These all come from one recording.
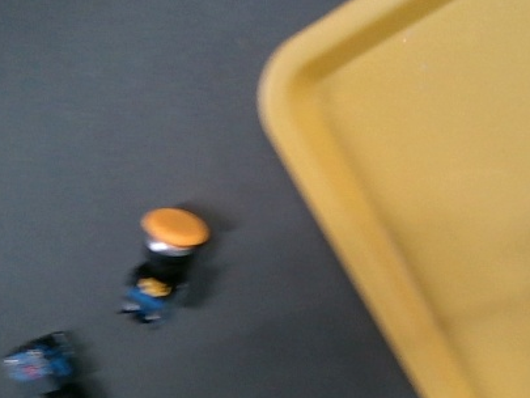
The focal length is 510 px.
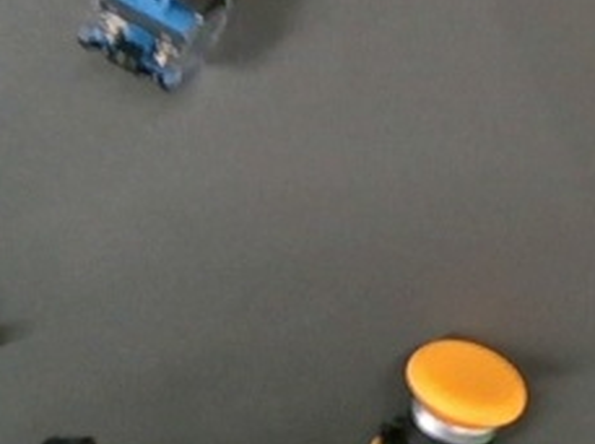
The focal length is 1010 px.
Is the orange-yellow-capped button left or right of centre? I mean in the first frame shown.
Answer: left
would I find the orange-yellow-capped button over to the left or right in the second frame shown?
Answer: right
